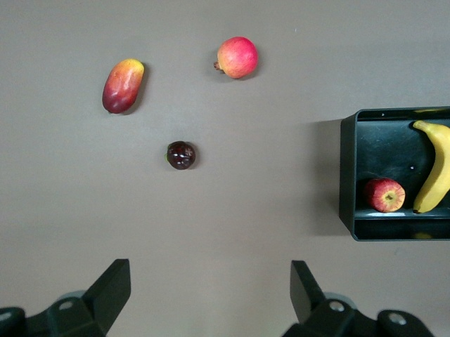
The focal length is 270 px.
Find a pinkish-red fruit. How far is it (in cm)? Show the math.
Position in the image: (238, 53)
Edges: (219, 48), (256, 66)
Span in pixels = √((256 − 219)² + (66 − 48)²) = 41 px
Physical span ≈ 7.9 cm
Distance from the camera = focal length × physical span ÷ span in pixels = 270 × 7.9 ÷ 41 = 52.0 cm
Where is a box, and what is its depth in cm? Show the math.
Position in the image: (382, 145)
Edges: (339, 173), (428, 173)
Span in pixels = 428 − 339 = 89 px
Physical span ≈ 19.3 cm
Distance from the camera = focal length × physical span ÷ span in pixels = 270 × 19.3 ÷ 89 = 58.6 cm
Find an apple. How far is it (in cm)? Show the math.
Position in the image: (383, 193)
Edges: (383, 177), (383, 212)
Span in pixels = 212 − 177 = 35 px
Physical span ≈ 6.8 cm
Distance from the camera = focal length × physical span ÷ span in pixels = 270 × 6.8 ÷ 35 = 52.5 cm
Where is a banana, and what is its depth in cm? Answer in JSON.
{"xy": [434, 189], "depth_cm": 54.2}
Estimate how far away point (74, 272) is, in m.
0.66
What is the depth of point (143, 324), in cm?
66.8
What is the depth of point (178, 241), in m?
0.64
